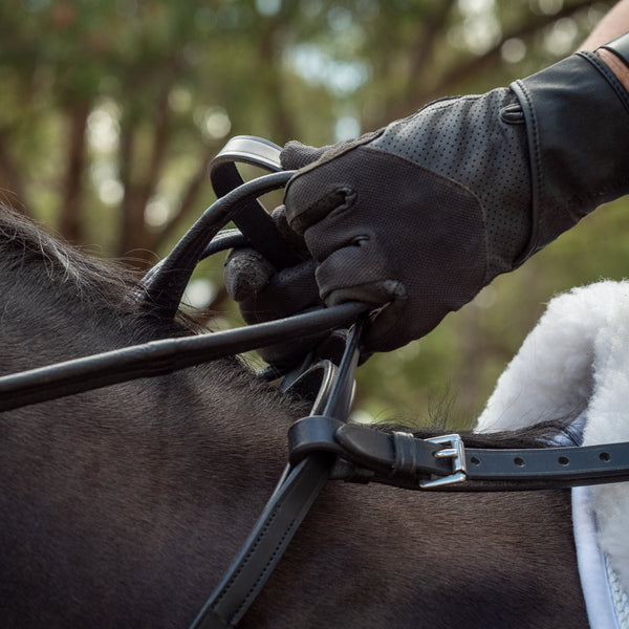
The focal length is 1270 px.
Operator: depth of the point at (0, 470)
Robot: Approximately 60.9 cm
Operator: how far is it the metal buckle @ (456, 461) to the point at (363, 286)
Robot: Approximately 10.1 cm
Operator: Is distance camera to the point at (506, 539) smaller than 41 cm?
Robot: Nope
